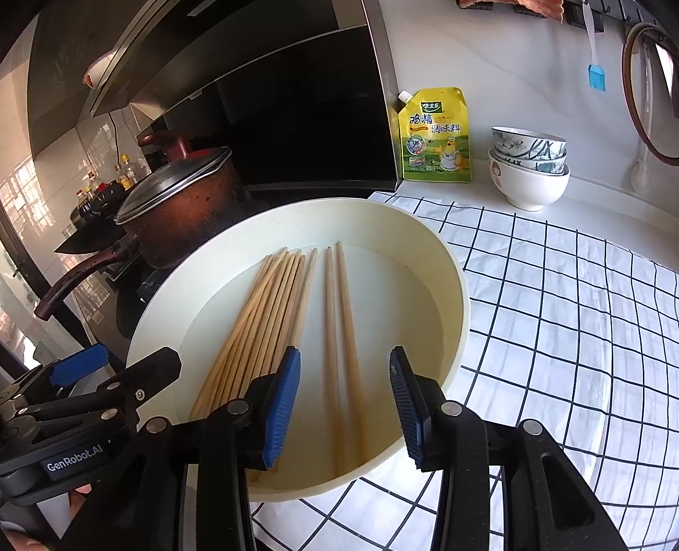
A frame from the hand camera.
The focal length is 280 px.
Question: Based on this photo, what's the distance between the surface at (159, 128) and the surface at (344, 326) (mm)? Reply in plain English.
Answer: I'd say 855 millimeters.

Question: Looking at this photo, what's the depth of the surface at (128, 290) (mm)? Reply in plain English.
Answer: Roughly 460 millimeters from the viewpoint.

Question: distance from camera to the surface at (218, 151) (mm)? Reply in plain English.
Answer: Maybe 315 millimeters.

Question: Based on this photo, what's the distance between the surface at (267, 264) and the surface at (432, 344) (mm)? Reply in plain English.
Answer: About 209 millimeters.

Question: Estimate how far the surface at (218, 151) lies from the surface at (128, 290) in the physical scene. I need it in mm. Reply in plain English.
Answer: That's roughly 374 millimeters.

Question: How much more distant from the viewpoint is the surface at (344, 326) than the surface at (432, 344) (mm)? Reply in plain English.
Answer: 31 millimeters.

